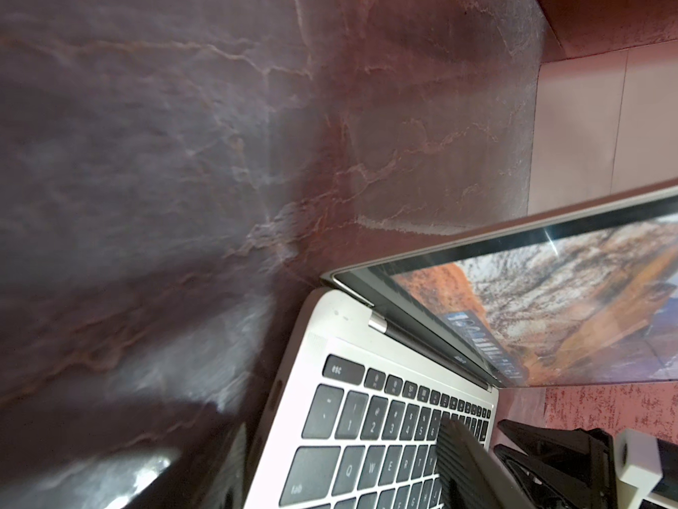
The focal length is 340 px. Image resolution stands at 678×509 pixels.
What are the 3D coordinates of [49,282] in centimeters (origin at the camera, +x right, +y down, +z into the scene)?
(-5.3, 0.5, 6.3)

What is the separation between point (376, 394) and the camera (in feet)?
0.48

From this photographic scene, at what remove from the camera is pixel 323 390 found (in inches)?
4.60

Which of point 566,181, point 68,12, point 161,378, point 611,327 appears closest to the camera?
point 68,12

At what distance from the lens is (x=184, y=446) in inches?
3.47

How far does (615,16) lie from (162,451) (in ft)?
2.21

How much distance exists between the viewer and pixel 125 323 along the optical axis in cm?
7.4

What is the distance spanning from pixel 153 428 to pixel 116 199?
5.0 centimetres

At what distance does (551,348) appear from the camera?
17.6 cm

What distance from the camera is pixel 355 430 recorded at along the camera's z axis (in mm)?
136

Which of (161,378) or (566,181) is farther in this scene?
(566,181)

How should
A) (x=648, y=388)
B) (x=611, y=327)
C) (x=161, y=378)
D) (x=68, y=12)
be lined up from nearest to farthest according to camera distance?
(x=68, y=12) < (x=161, y=378) < (x=611, y=327) < (x=648, y=388)

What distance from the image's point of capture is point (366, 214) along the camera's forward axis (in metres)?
0.14

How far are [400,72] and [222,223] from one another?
0.11m

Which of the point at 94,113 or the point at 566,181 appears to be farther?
the point at 566,181

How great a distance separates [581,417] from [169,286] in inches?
40.66

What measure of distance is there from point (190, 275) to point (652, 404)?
39.51 inches

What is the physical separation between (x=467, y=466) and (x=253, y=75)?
0.10 meters

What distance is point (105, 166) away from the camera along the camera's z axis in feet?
0.22

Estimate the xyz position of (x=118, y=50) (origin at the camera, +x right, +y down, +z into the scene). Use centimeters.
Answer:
(-4.4, -3.8, 6.7)

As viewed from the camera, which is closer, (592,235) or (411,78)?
(592,235)

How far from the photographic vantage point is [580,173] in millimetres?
368

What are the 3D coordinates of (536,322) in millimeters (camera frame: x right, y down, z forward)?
(80, 26, 138)
